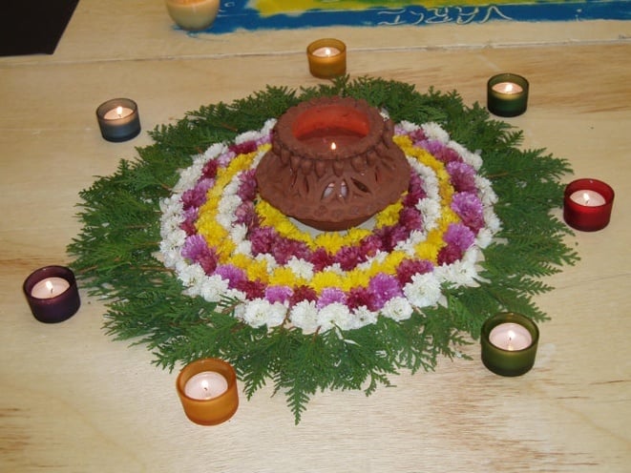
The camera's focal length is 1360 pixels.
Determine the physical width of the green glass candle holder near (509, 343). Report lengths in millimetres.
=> Approximately 57 millimetres
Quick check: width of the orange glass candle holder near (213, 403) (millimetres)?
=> Approximately 50 millimetres
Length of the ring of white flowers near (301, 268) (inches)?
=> Approximately 12.5 inches
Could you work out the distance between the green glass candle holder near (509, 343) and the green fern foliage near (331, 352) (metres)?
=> Approximately 0.161 metres
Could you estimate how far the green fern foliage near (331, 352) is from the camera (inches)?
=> Approximately 49.2 inches
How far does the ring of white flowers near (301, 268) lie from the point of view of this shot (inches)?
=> Approximately 51.8 inches
